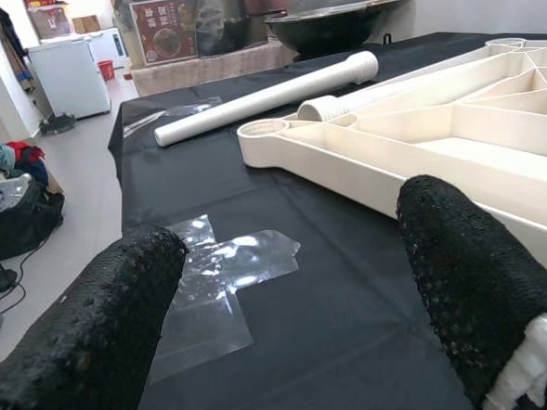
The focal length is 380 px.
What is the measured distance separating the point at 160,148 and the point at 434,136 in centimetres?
33.7

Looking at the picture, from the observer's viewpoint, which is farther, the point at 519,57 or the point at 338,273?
the point at 519,57

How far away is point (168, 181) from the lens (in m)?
0.41

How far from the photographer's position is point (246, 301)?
0.761 ft

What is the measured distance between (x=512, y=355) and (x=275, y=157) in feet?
1.05

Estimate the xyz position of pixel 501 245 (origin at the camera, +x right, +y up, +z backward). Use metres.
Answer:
(0.041, -0.007, -0.067)

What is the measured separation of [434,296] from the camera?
8.1cm

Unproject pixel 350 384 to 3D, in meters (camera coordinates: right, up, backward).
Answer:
(0.036, -0.085, -0.177)

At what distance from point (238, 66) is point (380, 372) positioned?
1263 mm

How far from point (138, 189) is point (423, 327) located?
0.31m

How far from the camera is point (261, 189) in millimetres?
360

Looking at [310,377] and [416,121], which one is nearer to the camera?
[310,377]

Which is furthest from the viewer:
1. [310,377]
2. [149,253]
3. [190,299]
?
[190,299]

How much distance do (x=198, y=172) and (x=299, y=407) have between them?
294 millimetres

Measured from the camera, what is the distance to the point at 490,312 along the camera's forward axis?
6.4 centimetres

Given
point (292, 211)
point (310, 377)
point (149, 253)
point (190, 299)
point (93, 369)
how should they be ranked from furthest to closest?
1. point (292, 211)
2. point (190, 299)
3. point (310, 377)
4. point (149, 253)
5. point (93, 369)

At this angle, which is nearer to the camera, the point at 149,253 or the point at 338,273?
the point at 149,253

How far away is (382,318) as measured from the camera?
0.681 ft

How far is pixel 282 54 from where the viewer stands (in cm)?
128.1

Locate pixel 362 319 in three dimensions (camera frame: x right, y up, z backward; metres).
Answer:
(0.049, -0.064, -0.209)

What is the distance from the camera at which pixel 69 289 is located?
0.221 ft

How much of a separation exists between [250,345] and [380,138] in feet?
0.65

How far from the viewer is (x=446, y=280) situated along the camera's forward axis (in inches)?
2.99
